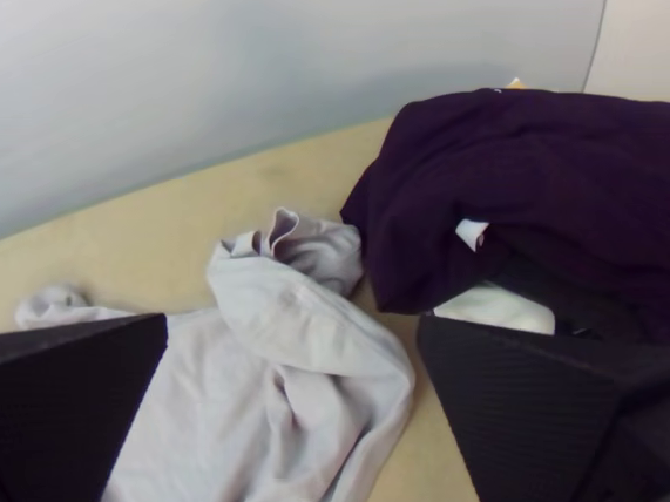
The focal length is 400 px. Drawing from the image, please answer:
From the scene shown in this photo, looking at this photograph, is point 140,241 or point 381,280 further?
point 140,241

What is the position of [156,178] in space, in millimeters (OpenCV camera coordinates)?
(-249, -100, 520)

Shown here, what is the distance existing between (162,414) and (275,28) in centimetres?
42.0

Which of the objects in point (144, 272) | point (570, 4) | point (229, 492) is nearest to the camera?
point (229, 492)

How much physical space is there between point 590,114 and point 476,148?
3.63 inches

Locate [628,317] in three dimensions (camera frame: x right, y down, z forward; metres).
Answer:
(0.171, 0.041, 0.186)

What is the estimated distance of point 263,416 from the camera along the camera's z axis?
317 millimetres

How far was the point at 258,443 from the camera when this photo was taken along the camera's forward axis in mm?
305

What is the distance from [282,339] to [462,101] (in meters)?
0.22

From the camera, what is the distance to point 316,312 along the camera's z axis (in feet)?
0.99

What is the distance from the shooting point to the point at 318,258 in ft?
1.16

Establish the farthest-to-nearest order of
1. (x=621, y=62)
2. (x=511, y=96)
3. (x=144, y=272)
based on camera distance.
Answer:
(x=621, y=62)
(x=144, y=272)
(x=511, y=96)

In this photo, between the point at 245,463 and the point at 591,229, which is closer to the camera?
the point at 591,229

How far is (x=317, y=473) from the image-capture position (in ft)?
0.94

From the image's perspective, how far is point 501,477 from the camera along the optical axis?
0.229 feet

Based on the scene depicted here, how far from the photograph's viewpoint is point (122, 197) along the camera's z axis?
0.47 m

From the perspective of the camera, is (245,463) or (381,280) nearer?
(381,280)

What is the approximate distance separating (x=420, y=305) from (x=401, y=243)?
0.05 meters

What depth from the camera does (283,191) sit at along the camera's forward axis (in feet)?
1.44

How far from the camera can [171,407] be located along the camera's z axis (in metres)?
0.33

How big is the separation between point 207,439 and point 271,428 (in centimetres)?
5.9

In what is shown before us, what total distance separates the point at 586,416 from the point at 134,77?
490 mm

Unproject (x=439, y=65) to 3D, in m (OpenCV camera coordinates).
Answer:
(0.150, -0.253, 0.503)
